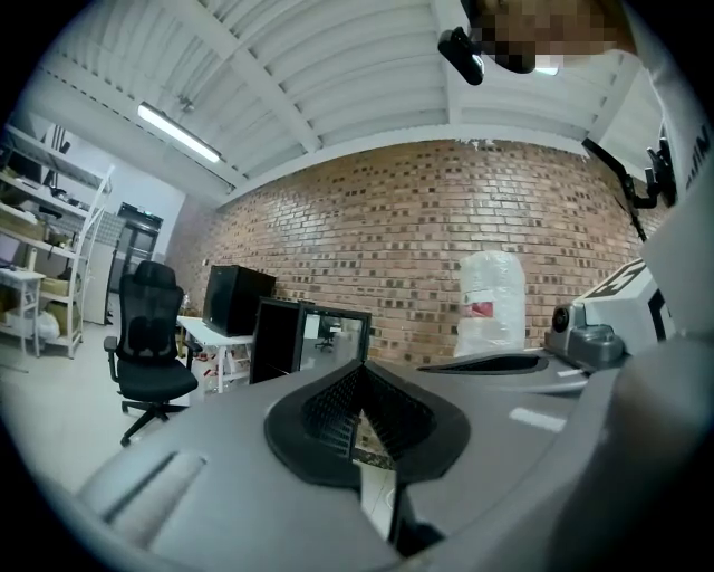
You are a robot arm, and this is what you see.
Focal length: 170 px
the fridge near (307, 341) observed depth	69.1 centimeters
the point at (463, 265) observed depth	62.2 centimeters
the point at (289, 277) observed depth	128.4 centimeters
the point at (442, 299) observed depth	85.2 centimeters
the point at (273, 167) observed depth	201.4 centimeters
the point at (239, 380) observed depth	90.5 centimeters
